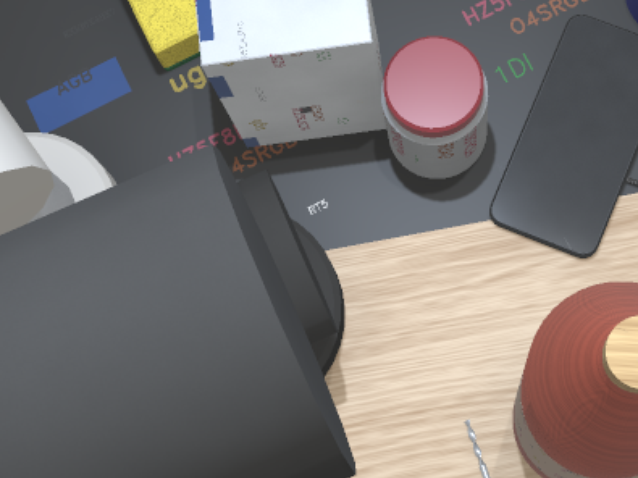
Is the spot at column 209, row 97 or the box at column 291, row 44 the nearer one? The box at column 291, row 44
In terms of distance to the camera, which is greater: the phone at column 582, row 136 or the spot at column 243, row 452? The phone at column 582, row 136
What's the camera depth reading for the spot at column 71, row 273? Approx. 364 mm
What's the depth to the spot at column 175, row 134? Approx. 935 mm
